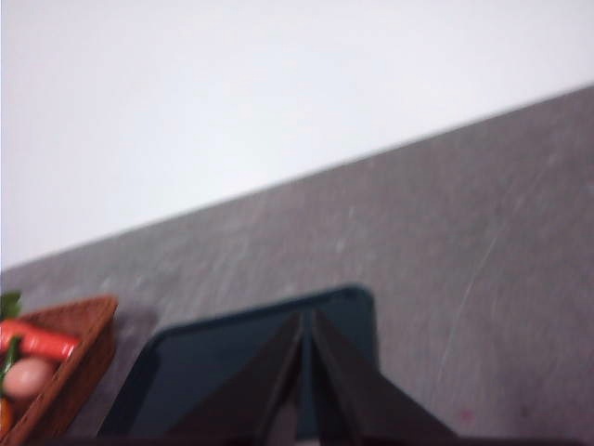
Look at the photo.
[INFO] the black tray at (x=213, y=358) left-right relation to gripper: left
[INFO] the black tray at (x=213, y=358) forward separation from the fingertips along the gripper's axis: 0.246 m
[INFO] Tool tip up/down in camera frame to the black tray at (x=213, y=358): down
